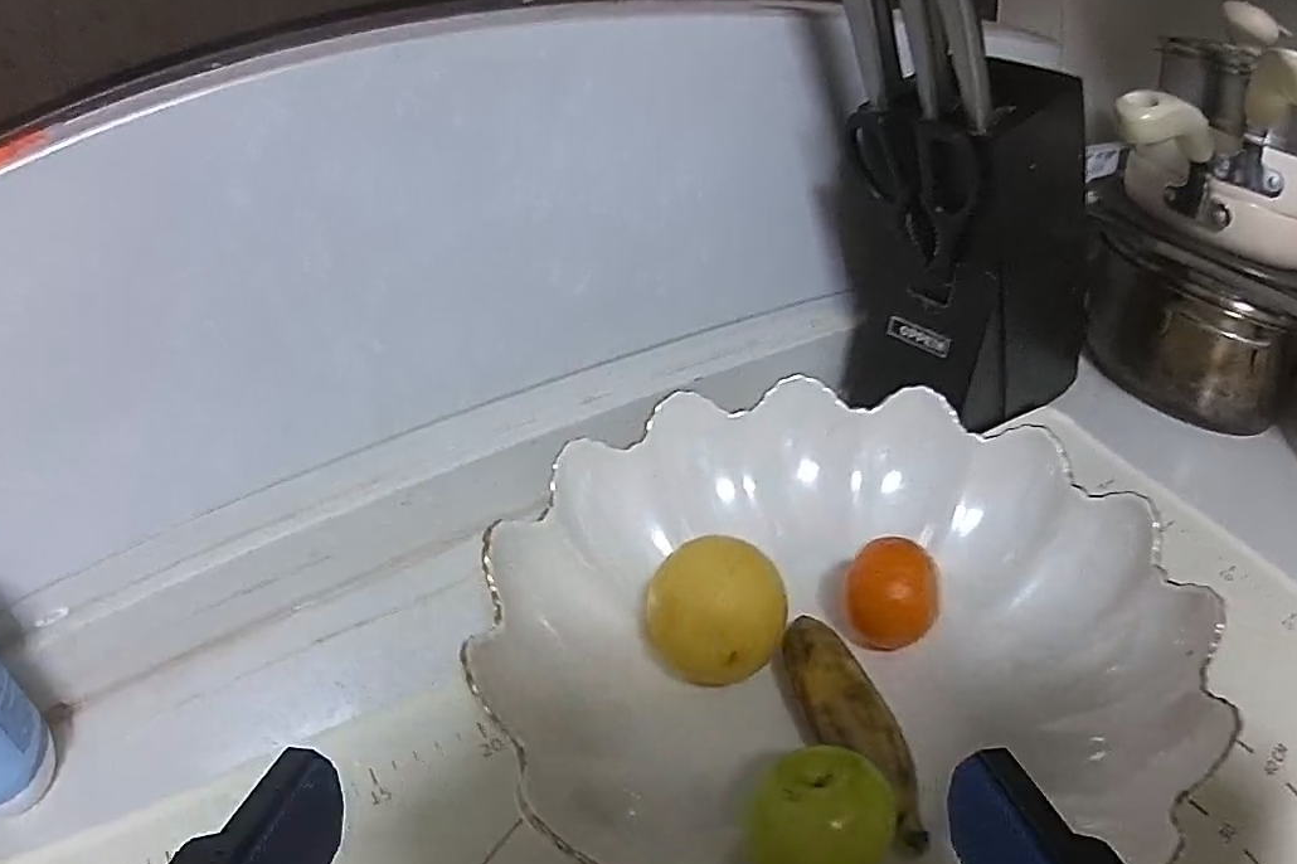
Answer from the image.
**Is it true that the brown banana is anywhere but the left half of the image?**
yes

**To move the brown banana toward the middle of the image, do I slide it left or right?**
left

